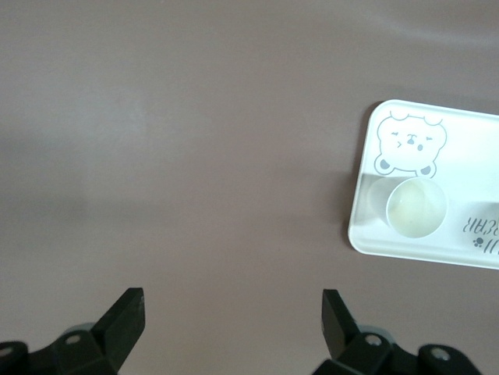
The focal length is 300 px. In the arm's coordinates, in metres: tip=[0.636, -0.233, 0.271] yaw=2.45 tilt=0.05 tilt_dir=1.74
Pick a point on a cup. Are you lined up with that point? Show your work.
Cup: at (411, 205)
Going straight down, the gripper lands at: (237, 210)
Offset right in the picture ≈ 0.247 m
Offset up in the picture ≈ 0.004 m
Picture right, in the arm's axes = (cos(yaw), sin(yaw)) = (cos(2.45), sin(2.45)) = (-0.770, 0.638)
Picture up, in the arm's axes = (-sin(yaw), cos(yaw)) = (-0.638, -0.770)
Move = offset right × picture right + offset up × picture up = 0.247 × (-0.770, 0.638) + 0.004 × (-0.638, -0.770) = (-0.193, 0.155) m
New position = tip + move = (0.636, -0.233) + (-0.193, 0.155) = (0.443, -0.078) m
Distance to move = √((-0.193)² + 0.155²) = 0.248 m
Lined up (within 0.02 m)? 0.248 ≥ 0.02, so no
